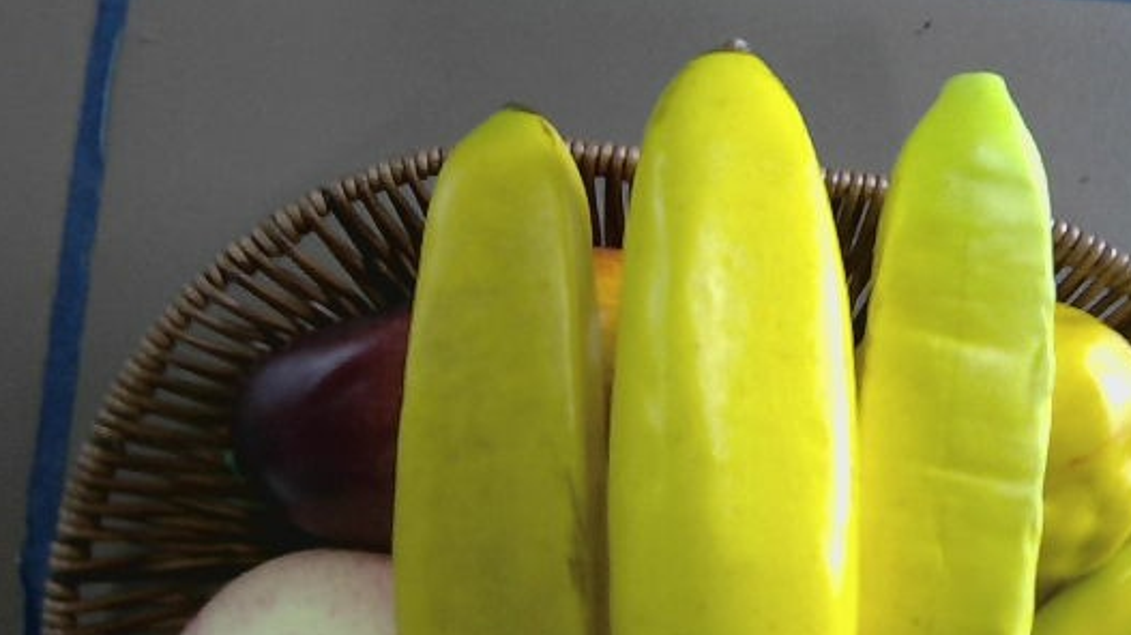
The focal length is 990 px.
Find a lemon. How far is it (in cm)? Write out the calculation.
Position in the image: (1108, 425)
Edge pixels: (1098, 564), (1114, 331)
Size in pixels = √((1114 − 1098)² + (564 − 331)²) = 234 px
True size ≈ 5.0 cm
Depth = focal length × true size / size in pixels = 990 × 5.0 / 234 = 21.2 cm
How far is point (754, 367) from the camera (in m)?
0.15
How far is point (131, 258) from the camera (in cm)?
29.0
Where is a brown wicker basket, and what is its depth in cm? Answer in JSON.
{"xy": [159, 524], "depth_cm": 25.4}
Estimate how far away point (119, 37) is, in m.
0.30
